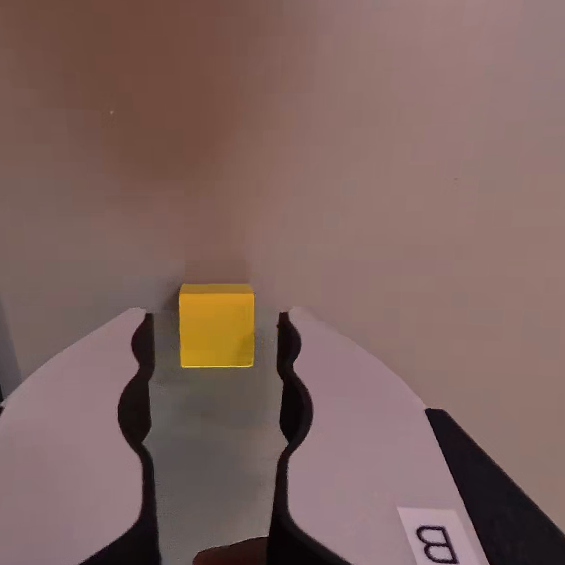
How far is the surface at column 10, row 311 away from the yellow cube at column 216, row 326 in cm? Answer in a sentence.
The segment joining the surface at column 10, row 311 and the yellow cube at column 216, row 326 has a length of 6.4 cm.
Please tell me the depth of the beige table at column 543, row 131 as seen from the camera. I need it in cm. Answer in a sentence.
The z-distance from the camera to the beige table at column 543, row 131 is 16.5 cm.
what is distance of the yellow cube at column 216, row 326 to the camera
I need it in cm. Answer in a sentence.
The yellow cube at column 216, row 326 lies at roughly 13.6 cm from the camera.
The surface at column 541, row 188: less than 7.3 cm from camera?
No.
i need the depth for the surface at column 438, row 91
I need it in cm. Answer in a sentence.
Judging by eye, the surface at column 438, row 91 is 15.9 cm from the camera.
